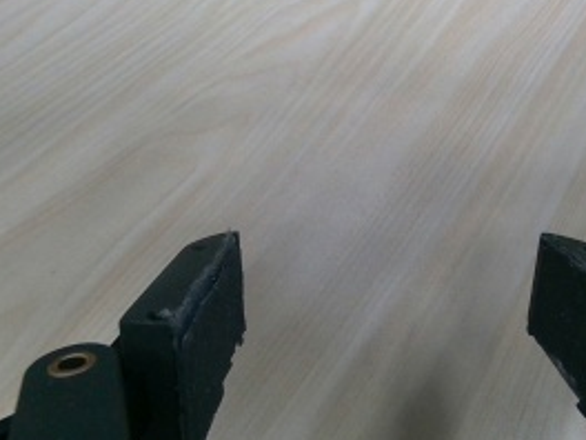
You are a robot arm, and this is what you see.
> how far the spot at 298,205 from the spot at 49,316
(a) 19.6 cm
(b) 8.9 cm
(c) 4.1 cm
b
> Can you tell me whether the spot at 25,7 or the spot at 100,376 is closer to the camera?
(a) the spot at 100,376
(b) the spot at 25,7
a
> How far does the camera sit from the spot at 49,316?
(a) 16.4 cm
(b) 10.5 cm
a
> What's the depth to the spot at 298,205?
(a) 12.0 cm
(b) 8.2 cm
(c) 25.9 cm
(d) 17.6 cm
d
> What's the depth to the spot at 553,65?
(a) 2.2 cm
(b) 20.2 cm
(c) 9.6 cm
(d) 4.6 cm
b
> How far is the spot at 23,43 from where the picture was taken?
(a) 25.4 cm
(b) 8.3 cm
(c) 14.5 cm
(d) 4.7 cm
a
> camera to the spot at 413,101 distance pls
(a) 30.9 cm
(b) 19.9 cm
b
